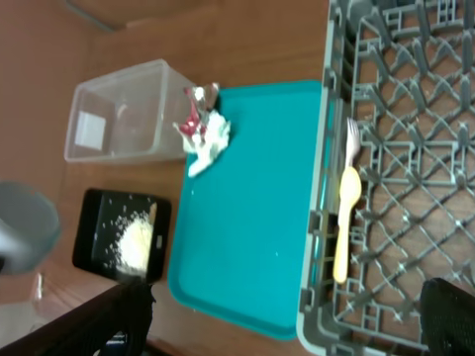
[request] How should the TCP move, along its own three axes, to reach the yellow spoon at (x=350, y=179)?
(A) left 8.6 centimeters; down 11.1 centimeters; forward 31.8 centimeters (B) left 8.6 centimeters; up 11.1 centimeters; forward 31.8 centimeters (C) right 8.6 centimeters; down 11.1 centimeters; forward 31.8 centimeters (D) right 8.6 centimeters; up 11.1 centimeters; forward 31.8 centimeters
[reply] C
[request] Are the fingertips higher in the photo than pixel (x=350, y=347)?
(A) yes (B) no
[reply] A
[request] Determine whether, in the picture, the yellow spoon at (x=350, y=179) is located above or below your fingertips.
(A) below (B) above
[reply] B
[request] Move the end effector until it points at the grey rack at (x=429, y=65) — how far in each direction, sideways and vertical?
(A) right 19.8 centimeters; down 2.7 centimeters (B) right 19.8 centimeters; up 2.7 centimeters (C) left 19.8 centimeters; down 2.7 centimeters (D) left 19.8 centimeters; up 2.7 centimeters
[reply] B
